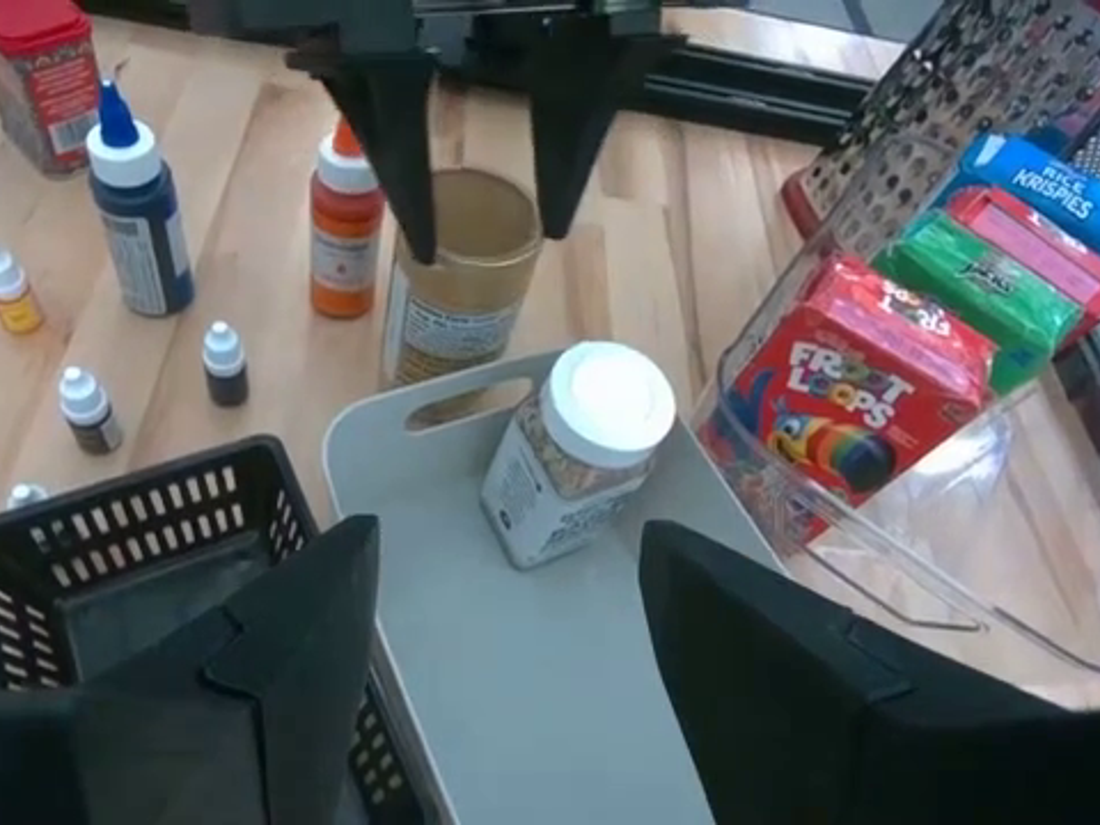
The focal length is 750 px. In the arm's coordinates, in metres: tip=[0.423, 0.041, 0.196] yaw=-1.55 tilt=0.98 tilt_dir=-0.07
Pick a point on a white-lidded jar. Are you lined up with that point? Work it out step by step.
White-lidded jar: at (571, 452)
Spot straight below the gripper: (418, 751)
Gap right in the picture ≈ 0.045 m
Gap up in the picture ≈ 0.089 m
Picture right, in the arm's axes = (cos(yaw), sin(yaw)) = (cos(-1.55), sin(-1.55)) = (0.021, -1.000)
Picture up, in the arm's axes = (-sin(yaw), cos(yaw)) = (1.000, 0.021)
Move = gap right × picture right + gap up × picture up = 0.045 × (0.021, -1.000) + 0.089 × (1.000, 0.021) = (0.090, -0.043) m
Goal = tip + move = (0.423, 0.041) + (0.090, -0.043) = (0.513, -0.002) m
Length of the move = √(0.090² + (-0.043)²) = 0.100 m
Lined up (within 0.02 m)? 0.100 ≥ 0.02, so no
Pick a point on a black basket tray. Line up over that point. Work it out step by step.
Black basket tray: at (118, 585)
Spot straight below the gripper: (418, 751)
Gap right in the picture ≈ -0.118 m
Gap up in the picture ≈ 0.066 m
Picture right, in the arm's axes = (cos(yaw), sin(yaw)) = (cos(-1.55), sin(-1.55)) = (0.021, -1.000)
Picture up, in the arm's axes = (-sin(yaw), cos(yaw)) = (1.000, 0.021)
Move = gap right × picture right + gap up × picture up = -0.118 × (0.021, -1.000) + 0.066 × (1.000, 0.021) = (0.064, 0.119) m
Goal = tip + move = (0.423, 0.041) + (0.064, 0.119) = (0.487, 0.160) m
Length of the move = √(0.064² + 0.119²) = 0.135 m
Lined up before moving (within 0.02 m)? 0.135 ≥ 0.02, so no
